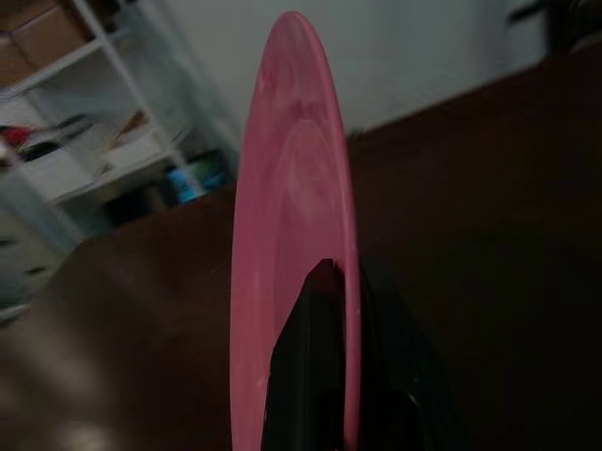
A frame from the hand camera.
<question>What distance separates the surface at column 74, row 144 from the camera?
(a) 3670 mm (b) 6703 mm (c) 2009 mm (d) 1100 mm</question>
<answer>d</answer>
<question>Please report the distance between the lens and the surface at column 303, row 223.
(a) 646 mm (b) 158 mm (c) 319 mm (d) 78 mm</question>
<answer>b</answer>
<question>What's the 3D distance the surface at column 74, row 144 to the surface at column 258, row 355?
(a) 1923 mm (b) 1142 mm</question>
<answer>b</answer>
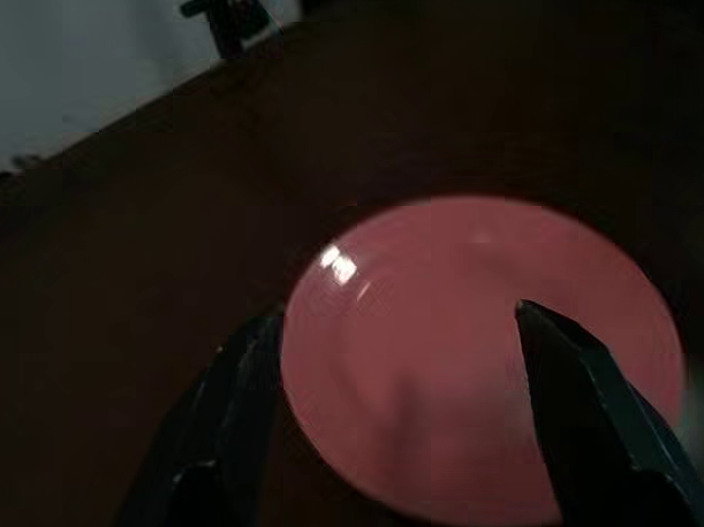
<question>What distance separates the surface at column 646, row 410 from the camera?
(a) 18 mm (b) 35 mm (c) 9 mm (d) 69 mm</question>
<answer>d</answer>
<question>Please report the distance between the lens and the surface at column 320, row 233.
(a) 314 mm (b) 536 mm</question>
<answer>a</answer>
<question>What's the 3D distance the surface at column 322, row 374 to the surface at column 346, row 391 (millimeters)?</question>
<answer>16 mm</answer>
